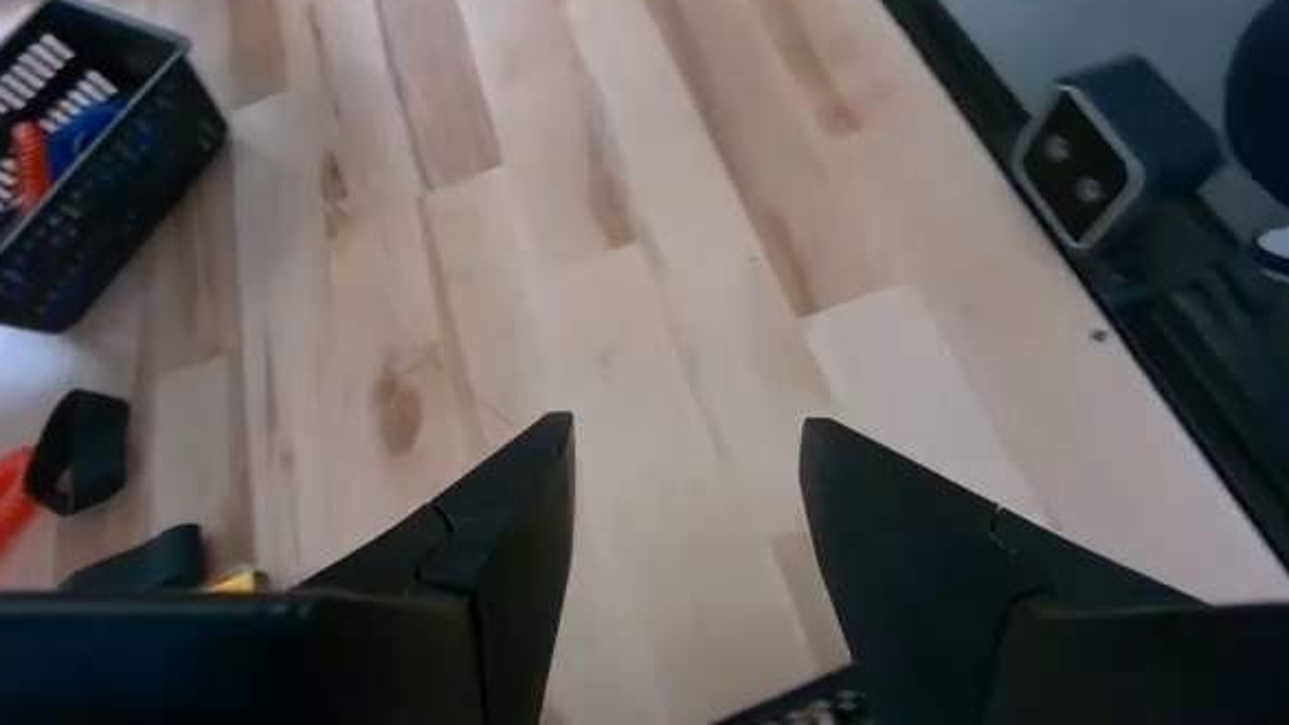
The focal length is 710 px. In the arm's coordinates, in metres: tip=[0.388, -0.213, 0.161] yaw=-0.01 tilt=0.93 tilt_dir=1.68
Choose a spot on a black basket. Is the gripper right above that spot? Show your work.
Black basket: pixel (16, 266)
Spot straight below the gripper: (727, 626)
Offset right in the picture ≈ -0.282 m
Offset up in the picture ≈ 0.138 m
Picture right, in the arm's axes = (cos(yaw), sin(yaw)) = (cos(-0.01), sin(-0.01)) = (1.000, -0.010)
Picture up, in the arm's axes = (-sin(yaw), cos(yaw)) = (0.010, 1.000)
Move = offset right · picture right + offset up · picture up = -0.282 · (1.000, -0.010) + 0.138 · (0.010, 1.000) = (-0.281, 0.141) m
Goal = tip + move = (0.388, -0.213) + (-0.281, 0.141) = (0.107, -0.072) m
Distance to move = √((-0.281)² + 0.141²) = 0.314 m
Lined up (within 0.02 m)? 0.314 ≥ 0.02, so no
